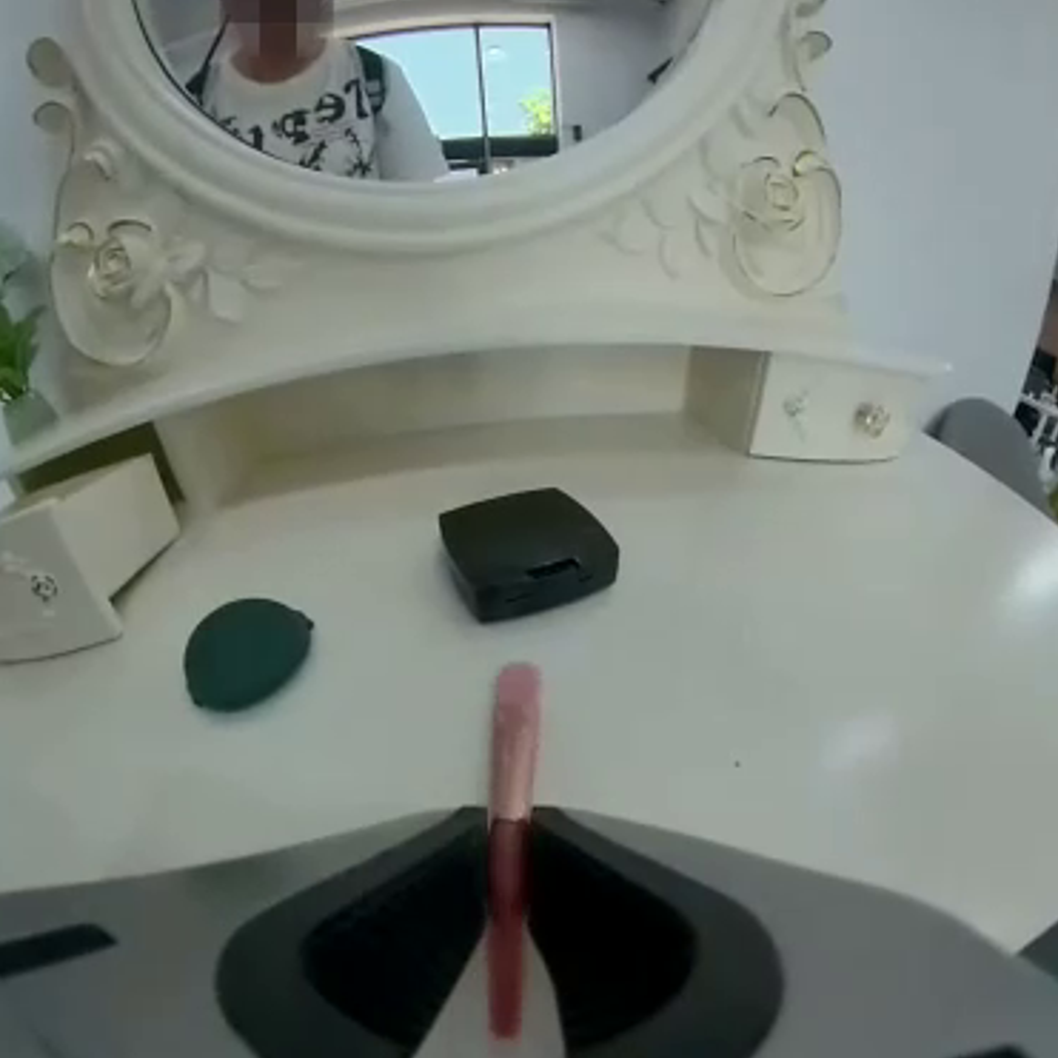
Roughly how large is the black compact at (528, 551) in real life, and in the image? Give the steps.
True span ≈ 6.7 cm
Endpoints: (451, 571), (609, 532)
Span in the image = √((609 − 451)² + (571 − 532)²) = 163 px
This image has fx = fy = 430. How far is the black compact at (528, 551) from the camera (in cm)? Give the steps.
Distance from the camera = focal length × true span ÷ span in the image = 430 × 6.7 ÷ 163 = 17.7 cm
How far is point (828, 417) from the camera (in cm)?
25.0
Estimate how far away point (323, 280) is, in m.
0.262
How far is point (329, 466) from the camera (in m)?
0.306
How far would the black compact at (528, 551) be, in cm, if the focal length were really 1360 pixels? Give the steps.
Distance from the camera = focal length × true span ÷ span in the image = 1360 × 6.7 ÷ 163 = 55.9 cm
